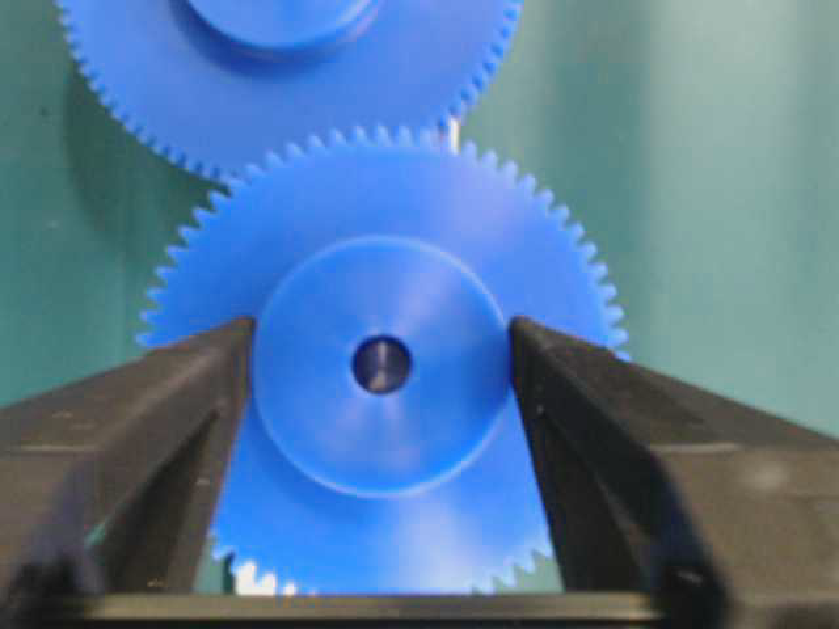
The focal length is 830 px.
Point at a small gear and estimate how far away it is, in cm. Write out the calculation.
Pixel: (382, 433)
Edge pixels: (318, 139), (472, 585)
Span in the image = sqrt((472 - 318)^2 + (585 - 139)^2) = 472 px
Real span: about 9.4 cm
Depth = focal length * real span / span in the image = 830 * 9.4 / 472 = 16.5 cm
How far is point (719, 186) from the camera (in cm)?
23.3
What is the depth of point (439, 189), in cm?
16.5
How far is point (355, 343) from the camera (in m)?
0.16
